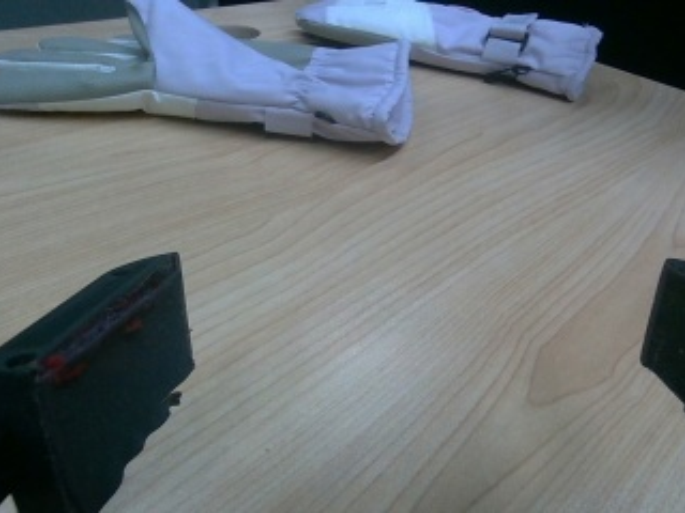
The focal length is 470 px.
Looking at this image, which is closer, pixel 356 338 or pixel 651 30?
pixel 356 338

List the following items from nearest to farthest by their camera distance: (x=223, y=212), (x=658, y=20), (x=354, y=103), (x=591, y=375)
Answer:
(x=591, y=375)
(x=223, y=212)
(x=354, y=103)
(x=658, y=20)

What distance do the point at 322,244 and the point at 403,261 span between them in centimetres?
3.5

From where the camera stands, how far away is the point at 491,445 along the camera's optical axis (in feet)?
0.43

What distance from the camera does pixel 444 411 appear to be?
140 mm

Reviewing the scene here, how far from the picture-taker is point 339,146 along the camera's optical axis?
27.0 centimetres

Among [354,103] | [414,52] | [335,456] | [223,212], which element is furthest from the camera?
[414,52]

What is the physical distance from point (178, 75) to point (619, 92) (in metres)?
0.33

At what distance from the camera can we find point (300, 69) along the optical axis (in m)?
0.28

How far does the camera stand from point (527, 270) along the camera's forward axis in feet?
0.63

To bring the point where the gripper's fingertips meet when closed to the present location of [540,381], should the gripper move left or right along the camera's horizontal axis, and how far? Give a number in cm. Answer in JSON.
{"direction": "right", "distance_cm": 4.9}

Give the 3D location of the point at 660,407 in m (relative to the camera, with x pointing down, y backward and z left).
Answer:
(0.049, -0.143, -0.103)

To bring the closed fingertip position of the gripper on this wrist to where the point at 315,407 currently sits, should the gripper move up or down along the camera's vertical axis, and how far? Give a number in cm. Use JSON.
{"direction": "down", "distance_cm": 3.8}

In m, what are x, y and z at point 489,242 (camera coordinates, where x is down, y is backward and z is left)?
(-0.006, -0.207, -0.067)

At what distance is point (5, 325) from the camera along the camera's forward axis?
6.29 inches

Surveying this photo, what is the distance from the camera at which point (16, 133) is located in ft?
0.86

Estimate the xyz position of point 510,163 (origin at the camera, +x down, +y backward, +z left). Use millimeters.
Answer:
(-54, -264, -98)

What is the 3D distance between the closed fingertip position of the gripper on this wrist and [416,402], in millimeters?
49

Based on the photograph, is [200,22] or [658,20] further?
[658,20]

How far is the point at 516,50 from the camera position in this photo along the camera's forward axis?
1.105 feet

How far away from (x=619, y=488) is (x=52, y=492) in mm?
134

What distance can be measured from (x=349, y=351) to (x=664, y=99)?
361 millimetres

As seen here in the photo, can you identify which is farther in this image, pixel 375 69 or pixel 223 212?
pixel 375 69

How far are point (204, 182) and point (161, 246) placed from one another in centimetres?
5.1

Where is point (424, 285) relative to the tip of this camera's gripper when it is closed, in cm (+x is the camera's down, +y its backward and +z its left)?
(0.4, -7.1, -1.6)

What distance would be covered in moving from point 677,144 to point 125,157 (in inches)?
13.38

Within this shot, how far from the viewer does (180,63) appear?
0.871ft
